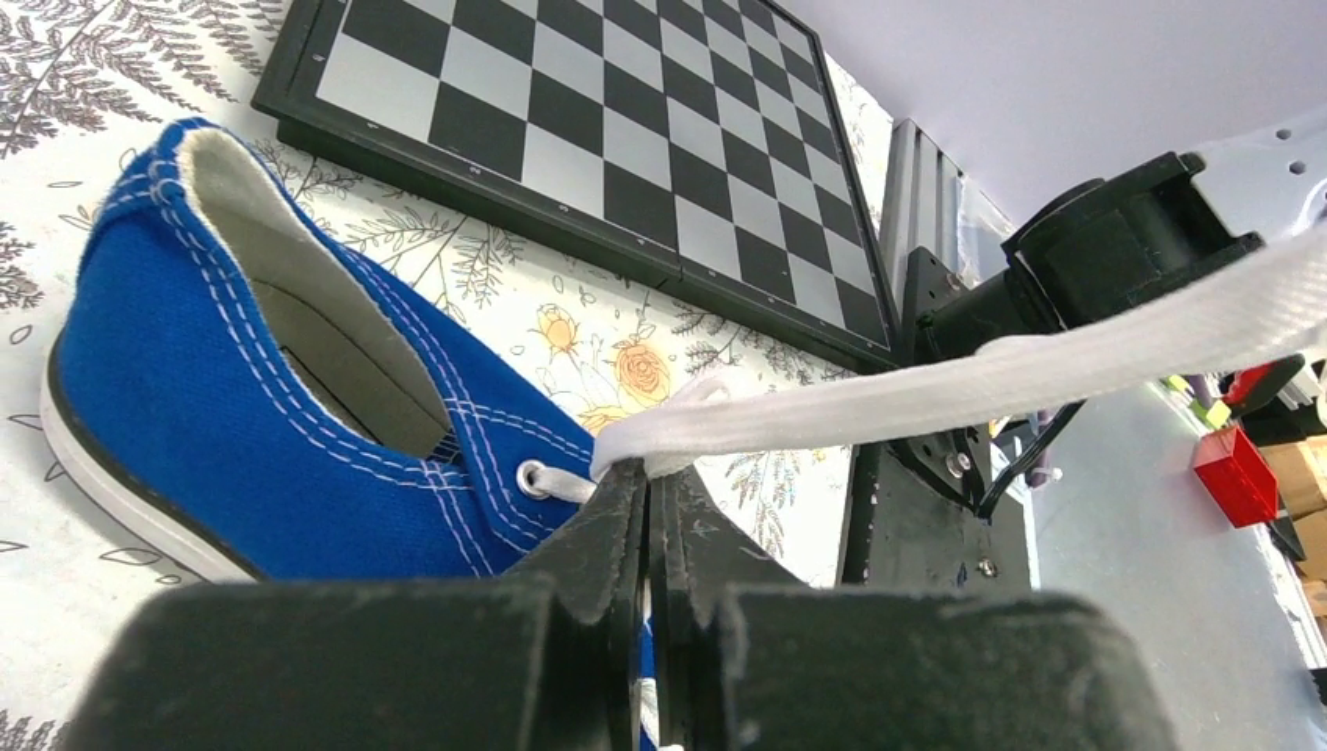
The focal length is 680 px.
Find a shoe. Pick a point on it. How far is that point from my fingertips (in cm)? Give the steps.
Where the fingertips would meet: pixel (656, 467), depth ~ 14.9 cm
Shoe: pixel (291, 426), depth ~ 12.8 cm
Forward = object depth - fingertip depth = 12.8 - 14.9 = -2.1 cm
Right of the fingertips ~ -6.9 cm
Down from the fingertips ~ -1.0 cm
Total distance = sqrt(forward**2 + right**2 + down**2) = sqrt((-2.1)**2 + (-6.9)**2 + (-1.0)**2) = 7.3 cm
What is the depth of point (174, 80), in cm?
21.0
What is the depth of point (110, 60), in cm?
20.1
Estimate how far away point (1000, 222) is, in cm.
63.4
